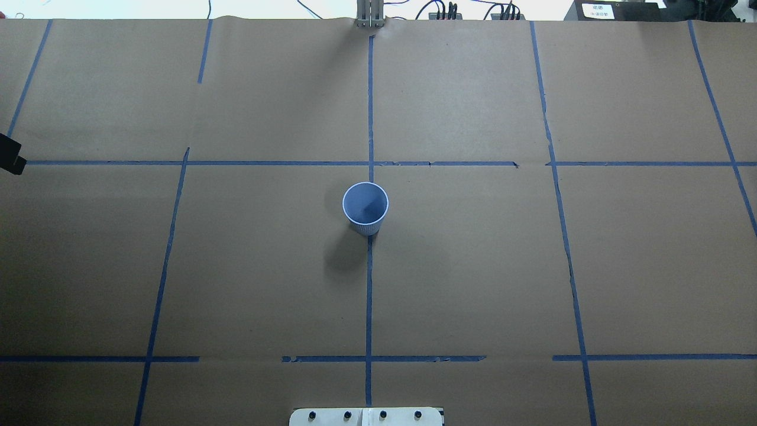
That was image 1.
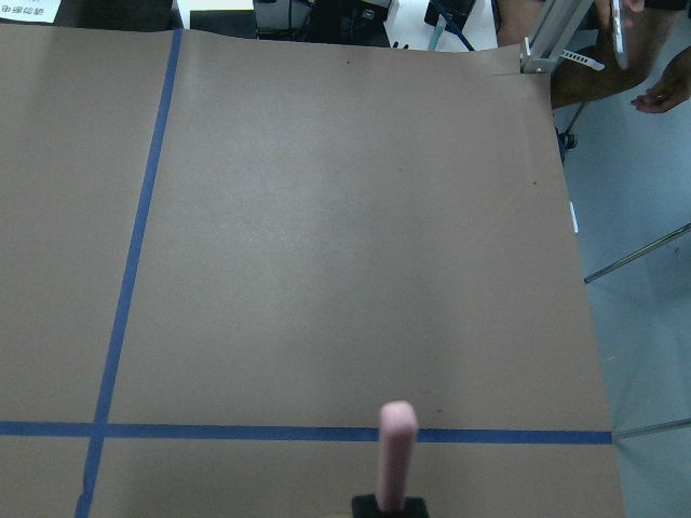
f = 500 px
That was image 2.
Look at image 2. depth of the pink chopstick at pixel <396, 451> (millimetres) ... 140
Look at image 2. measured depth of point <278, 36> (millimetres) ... 661
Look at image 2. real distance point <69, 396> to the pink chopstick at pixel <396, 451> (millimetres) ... 335
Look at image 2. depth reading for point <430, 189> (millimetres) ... 481
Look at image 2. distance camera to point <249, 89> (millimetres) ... 511
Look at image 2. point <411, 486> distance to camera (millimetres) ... 376
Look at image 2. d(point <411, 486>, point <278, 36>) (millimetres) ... 564
